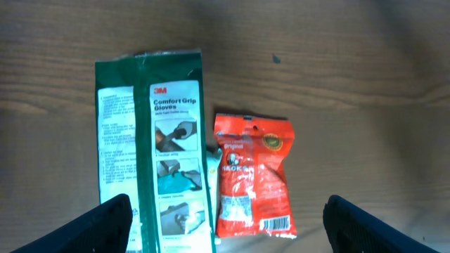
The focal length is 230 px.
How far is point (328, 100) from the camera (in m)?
0.364
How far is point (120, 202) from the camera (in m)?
0.091
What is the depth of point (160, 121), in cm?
27.3
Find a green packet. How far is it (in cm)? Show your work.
Location: (149, 83)
Edges: (98, 159), (205, 150)
Size in the image = sqrt((205 - 98)**2 + (159 - 150)**2) = 107 px
True size ~ 13.1 cm
Depth = focal length * true size / size in the image = 230 * 13.1 / 107 = 28.2 cm
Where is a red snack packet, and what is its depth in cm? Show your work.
Location: (255, 139)
Edges: (254, 117), (256, 233)
Size in the image = sqrt((256 - 254)**2 + (233 - 117)**2) = 116 px
True size ~ 15.3 cm
Depth = focal length * true size / size in the image = 230 * 15.3 / 116 = 30.3 cm
